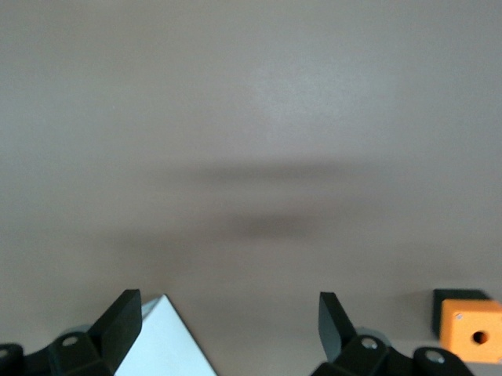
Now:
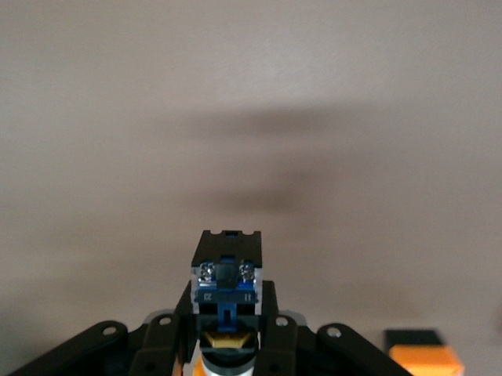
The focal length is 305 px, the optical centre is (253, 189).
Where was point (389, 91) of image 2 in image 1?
[440, 74]
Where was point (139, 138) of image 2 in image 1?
[231, 111]
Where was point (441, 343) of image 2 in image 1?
[488, 298]
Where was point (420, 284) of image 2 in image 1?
[467, 245]
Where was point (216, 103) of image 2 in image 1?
[297, 83]
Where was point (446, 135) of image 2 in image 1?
[488, 111]
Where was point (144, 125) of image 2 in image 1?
[236, 100]
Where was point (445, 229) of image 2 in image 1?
[488, 193]
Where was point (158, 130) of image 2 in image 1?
[248, 104]
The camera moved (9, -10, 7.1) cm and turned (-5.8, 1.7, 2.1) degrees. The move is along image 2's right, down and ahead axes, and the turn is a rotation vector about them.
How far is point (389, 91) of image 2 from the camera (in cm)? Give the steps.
In image 1: (440, 74)
Lens distortion: small
Without the rotation = (440, 74) rotated by (5.8, -1.7, -2.1) degrees = (431, 33)
Disparity in y = 33 - 91 = -58 px
Pixels from centre = 33 - 189 = -156 px
Depth = (focal length × move down - pixels from centre × move ahead) / disparity = (305 × (-10) - (-156) × 7.1) / (-58) = (-3050 - (-1107.6)) / (-58) = -1942.4 / (-58) = 33.5 cm
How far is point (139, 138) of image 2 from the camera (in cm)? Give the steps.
In image 1: (231, 111)
Lens distortion: small
Without the rotation = (231, 111) rotated by (5.8, -1.7, -2.1) degrees = (218, 78)
Disparity in x = 218 - 139 = 79 px
Pixels from centre = 218 - 253 = -35 px
Depth = (focal length × move right - pixels from centre × move ahead) / disparity = (305 × 9 - (-35) × 7.1) / 79 = (2745 - (-248.5)) / 79 = 2993.5 / 79 = 37.9 cm
